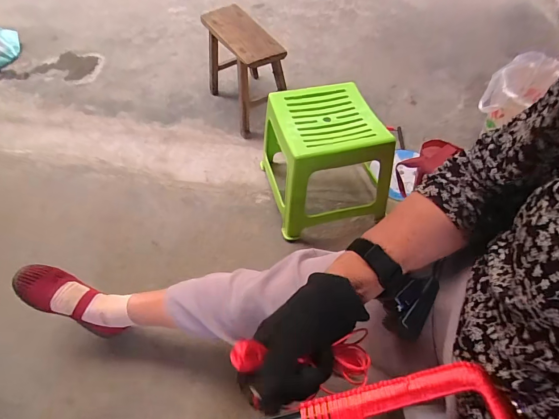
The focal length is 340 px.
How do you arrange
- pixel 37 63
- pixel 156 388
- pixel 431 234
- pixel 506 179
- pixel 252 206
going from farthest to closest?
pixel 37 63
pixel 252 206
pixel 156 388
pixel 431 234
pixel 506 179

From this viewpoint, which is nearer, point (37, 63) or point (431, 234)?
point (431, 234)

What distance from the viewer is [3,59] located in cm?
142.4

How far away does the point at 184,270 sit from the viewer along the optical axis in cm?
90.7

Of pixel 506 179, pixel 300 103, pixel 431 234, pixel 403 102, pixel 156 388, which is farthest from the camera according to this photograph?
pixel 403 102

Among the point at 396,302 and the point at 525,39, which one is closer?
the point at 396,302

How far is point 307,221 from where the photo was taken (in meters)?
0.913

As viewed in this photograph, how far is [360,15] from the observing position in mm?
1613

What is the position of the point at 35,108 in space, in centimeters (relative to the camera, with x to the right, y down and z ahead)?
(-92.5, -38.4, 129.1)

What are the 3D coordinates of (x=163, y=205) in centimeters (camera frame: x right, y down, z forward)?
(-34.8, -1.3, 101.7)

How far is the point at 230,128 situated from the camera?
1.255 m

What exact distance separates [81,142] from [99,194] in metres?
0.285

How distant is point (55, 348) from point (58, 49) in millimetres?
1404

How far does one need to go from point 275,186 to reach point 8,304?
0.760 m

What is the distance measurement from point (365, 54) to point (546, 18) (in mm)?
947

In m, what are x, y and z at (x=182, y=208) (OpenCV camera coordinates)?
(-0.285, -0.002, 1.002)

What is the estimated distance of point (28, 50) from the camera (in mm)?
1539

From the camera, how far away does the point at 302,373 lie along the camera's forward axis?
308 mm

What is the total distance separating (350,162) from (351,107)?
0.575ft

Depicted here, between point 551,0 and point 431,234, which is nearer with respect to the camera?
point 431,234

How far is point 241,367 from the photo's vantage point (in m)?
0.297

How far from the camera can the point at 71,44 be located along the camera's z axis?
1.559 meters

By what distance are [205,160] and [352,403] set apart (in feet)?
3.193
